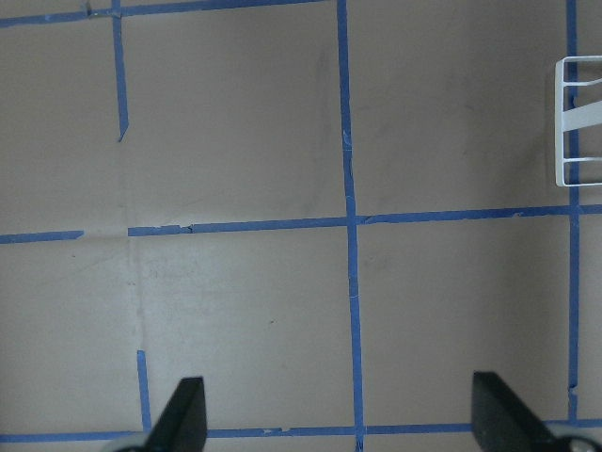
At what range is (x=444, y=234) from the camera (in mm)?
477

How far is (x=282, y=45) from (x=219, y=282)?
266 millimetres

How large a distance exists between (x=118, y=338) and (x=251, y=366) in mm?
158

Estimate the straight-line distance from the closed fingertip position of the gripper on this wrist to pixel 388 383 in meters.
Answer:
0.37

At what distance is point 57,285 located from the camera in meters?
0.50

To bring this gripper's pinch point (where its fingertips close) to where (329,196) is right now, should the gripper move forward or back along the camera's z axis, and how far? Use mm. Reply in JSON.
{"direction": "forward", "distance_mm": 318}

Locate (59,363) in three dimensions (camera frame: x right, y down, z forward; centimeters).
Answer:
(-28.4, 15.8, 50.9)

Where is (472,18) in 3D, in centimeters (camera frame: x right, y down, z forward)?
(17.7, -21.7, 45.2)

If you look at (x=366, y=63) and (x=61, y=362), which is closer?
(x=366, y=63)

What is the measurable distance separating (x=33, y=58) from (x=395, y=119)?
0.40 meters

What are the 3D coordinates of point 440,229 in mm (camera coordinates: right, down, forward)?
(151, 2, 477)

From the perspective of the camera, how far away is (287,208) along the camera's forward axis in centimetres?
48.1

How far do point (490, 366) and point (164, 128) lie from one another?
0.45m

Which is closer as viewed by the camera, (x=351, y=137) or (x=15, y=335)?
(x=351, y=137)

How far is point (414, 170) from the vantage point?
18.56 inches

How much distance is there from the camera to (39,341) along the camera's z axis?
508 millimetres

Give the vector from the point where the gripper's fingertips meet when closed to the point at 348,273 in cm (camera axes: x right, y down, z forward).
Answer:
(3.9, -0.7, 32.6)

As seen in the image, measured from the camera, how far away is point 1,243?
1.630 ft

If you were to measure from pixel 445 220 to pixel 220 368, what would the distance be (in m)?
0.30

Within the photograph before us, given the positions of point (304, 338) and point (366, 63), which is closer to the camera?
point (366, 63)

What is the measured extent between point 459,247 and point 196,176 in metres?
0.30

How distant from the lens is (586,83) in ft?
1.49

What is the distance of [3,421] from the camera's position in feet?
1.70

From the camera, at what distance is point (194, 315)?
0.50 metres

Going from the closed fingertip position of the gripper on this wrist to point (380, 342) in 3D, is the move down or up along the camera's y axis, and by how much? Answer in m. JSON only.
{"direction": "down", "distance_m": 0.071}
